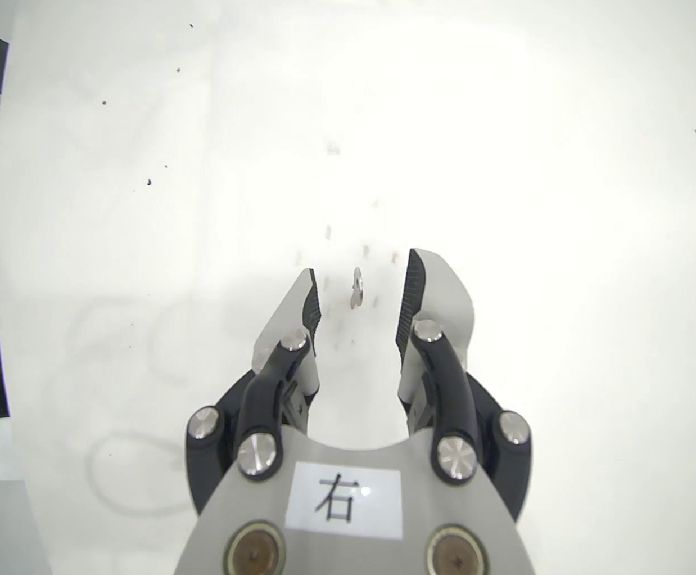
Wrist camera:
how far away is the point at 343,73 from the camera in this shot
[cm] 15.3 cm.
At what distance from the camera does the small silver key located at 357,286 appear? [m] 0.155 m.
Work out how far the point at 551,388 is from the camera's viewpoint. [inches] 6.2 in.
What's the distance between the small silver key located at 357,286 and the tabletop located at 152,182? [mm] 141 mm.
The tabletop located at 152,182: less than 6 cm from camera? No.
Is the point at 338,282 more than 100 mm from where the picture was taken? Yes.
